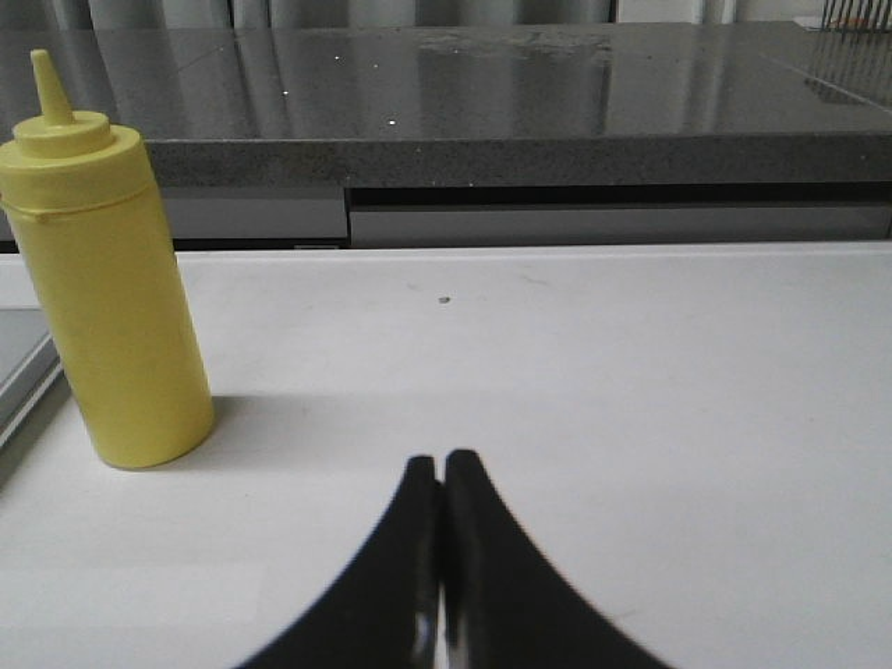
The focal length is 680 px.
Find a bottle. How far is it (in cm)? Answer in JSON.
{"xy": [78, 188], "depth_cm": 27.9}
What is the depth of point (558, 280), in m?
0.53
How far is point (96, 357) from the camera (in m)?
0.32
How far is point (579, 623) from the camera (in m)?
0.07
